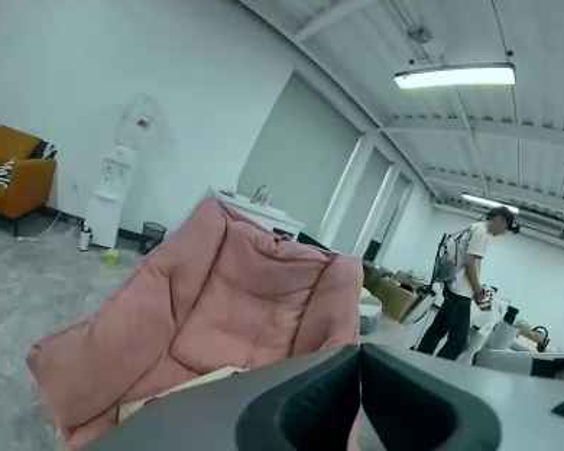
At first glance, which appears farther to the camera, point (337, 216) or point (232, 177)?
point (337, 216)

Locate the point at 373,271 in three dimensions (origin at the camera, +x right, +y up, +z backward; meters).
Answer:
(1.389, -0.711, -3.105)

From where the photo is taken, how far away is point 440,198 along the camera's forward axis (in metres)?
3.918

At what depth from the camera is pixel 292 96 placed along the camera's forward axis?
2629 millimetres

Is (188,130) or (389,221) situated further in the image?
(389,221)

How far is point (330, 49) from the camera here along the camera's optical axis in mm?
2294

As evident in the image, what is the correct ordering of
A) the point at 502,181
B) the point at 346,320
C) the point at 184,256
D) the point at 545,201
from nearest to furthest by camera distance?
the point at 346,320 → the point at 184,256 → the point at 545,201 → the point at 502,181

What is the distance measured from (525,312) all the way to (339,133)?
4.846 meters

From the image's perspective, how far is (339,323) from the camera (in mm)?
573

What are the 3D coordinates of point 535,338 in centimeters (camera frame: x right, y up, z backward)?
(254.0, -121.8, -107.9)

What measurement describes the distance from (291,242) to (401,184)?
4.078 meters

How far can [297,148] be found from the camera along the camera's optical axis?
2868mm

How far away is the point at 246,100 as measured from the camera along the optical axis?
2.368 metres

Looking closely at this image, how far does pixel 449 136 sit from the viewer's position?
247.9 cm

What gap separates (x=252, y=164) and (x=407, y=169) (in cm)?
305.3

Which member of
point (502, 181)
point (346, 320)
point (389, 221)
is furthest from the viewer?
point (389, 221)

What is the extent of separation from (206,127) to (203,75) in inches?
21.12

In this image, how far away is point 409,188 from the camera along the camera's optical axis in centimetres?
402.6

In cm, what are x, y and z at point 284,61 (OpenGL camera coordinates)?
(-9.1, 197.9, -239.3)

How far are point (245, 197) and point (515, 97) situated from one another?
3.169 meters

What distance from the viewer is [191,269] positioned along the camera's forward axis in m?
0.679

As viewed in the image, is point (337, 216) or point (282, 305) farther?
point (337, 216)

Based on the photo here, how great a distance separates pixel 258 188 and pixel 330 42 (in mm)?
1971
